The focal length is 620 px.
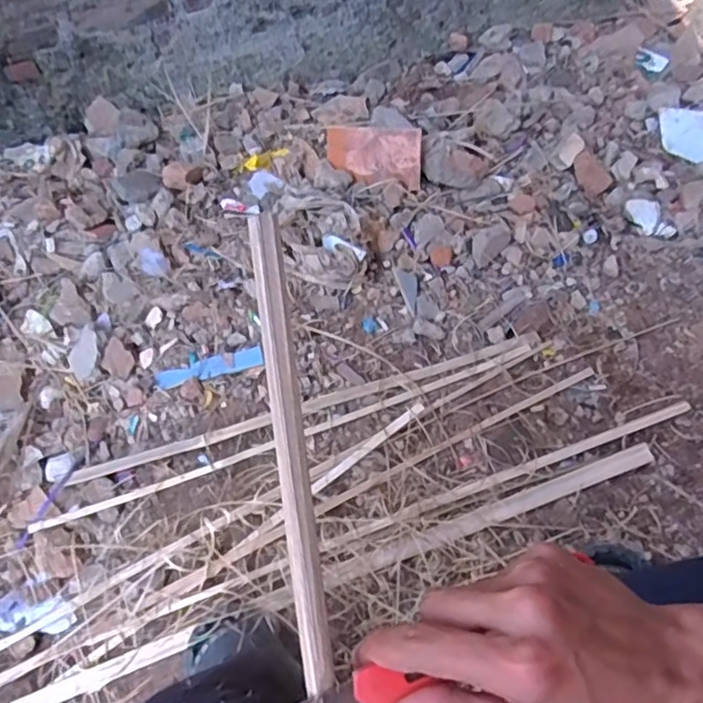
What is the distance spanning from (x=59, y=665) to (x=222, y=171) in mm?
995

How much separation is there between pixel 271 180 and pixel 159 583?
2.677ft

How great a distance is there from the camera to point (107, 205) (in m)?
1.316

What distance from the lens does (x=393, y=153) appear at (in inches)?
49.10

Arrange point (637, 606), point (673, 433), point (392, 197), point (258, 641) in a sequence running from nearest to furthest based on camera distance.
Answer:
1. point (637, 606)
2. point (258, 641)
3. point (673, 433)
4. point (392, 197)

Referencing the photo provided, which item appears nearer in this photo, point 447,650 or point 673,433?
point 447,650

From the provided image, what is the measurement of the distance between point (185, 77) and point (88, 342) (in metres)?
0.713

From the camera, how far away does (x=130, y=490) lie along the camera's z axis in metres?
0.987

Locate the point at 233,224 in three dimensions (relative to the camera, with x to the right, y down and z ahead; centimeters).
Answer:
(-23.6, -25.3, 123.0)

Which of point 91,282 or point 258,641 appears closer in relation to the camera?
point 258,641

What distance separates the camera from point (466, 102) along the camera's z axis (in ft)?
4.764

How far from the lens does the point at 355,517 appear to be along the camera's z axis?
94.9 centimetres

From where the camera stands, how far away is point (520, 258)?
1.203 m

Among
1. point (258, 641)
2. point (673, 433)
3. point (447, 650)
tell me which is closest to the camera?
point (447, 650)

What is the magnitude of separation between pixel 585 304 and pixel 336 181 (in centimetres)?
54.6

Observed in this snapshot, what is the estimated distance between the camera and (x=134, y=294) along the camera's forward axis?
1165 mm

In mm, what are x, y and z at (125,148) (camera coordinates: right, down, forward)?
(-501, -450, 1368)

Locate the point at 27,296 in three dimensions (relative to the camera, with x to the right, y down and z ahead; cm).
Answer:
(-63.6, -10.8, 120.9)

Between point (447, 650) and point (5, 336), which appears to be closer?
point (447, 650)

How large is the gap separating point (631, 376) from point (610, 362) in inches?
1.66

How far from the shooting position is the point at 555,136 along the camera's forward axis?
134.3 cm

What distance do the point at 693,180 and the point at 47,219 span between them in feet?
4.295

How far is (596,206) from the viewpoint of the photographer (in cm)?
125.3
